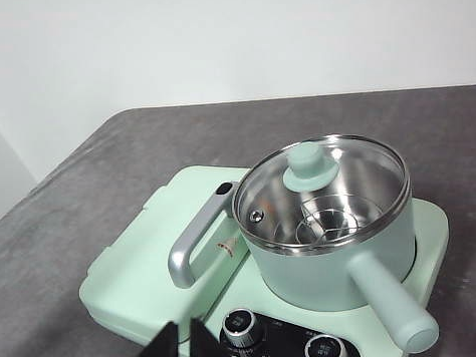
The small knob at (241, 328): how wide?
32 millimetres.
